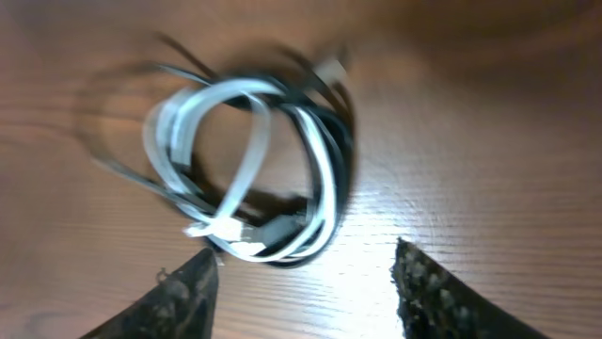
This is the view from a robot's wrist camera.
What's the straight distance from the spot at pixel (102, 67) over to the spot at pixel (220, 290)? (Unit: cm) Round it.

Estimated: 19 cm.

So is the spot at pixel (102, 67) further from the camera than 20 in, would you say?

no

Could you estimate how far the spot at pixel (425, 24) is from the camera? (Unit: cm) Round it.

15 cm from the camera.

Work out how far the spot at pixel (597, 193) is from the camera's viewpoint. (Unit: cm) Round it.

14 cm from the camera.

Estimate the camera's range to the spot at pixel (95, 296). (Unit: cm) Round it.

30 cm.

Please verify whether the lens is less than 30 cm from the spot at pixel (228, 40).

yes

